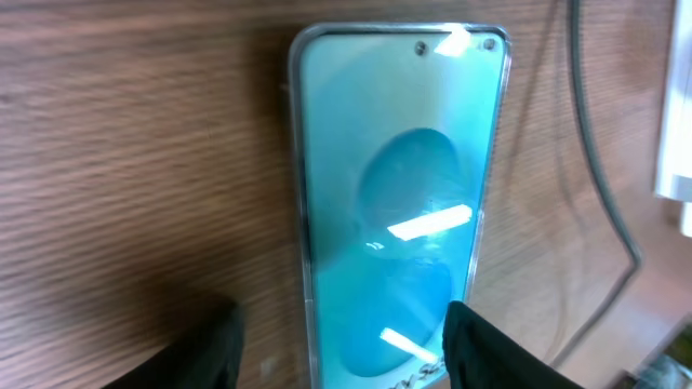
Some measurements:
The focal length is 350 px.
(1) Along the viewing direction, how far away is the spot at (328, 29)? No need to be exact.
Solution: 0.08 meters
(2) Give an estimate of the distance between the spot at (291, 303) and the spot at (543, 132). No need to be exact.
Solution: 0.12 meters
(3) Which object, the spot at (60, 200) or the spot at (543, 132), has more distance to the camera?
Solution: the spot at (543, 132)
(4) Could you tell me how far apart the spot at (168, 67) and the spot at (530, 360) really are? No need to be exact.
Solution: 0.09 meters
(5) I want to know how far the spot at (406, 238) is from the spot at (60, 200). No need to be exact.
Solution: 0.09 meters
(6) When you look at this photo, can you tell me which of the two, the spot at (406, 238) or the spot at (530, 360), is positioned farther away from the camera that took it?
Solution: the spot at (406, 238)
